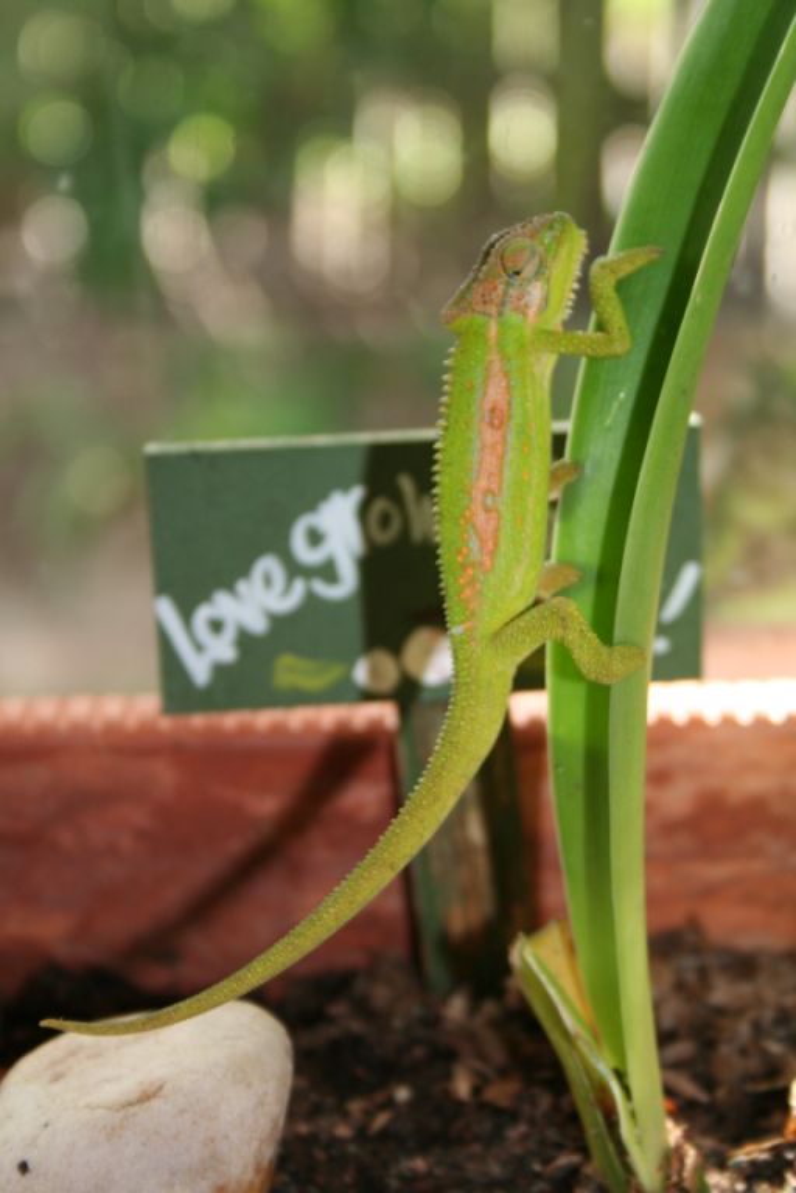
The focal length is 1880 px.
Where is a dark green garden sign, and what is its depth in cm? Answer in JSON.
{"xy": [361, 631], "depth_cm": 34.1}
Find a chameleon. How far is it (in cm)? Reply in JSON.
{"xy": [478, 549], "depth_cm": 26.5}
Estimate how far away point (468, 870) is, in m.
0.354
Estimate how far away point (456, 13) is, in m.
0.445
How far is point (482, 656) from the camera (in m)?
0.269
